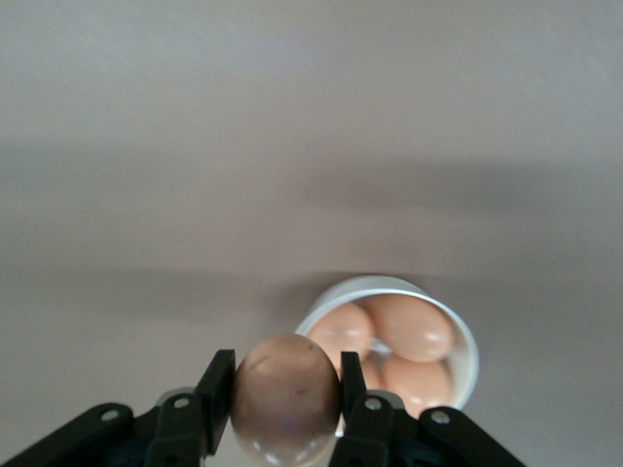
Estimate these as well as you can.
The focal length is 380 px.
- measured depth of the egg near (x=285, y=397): 0.131 m
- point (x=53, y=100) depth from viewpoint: 0.234 m
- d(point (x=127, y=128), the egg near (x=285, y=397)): 0.197 m
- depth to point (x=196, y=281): 0.272 m
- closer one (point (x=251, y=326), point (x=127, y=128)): point (x=127, y=128)
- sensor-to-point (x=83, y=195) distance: 0.253 m
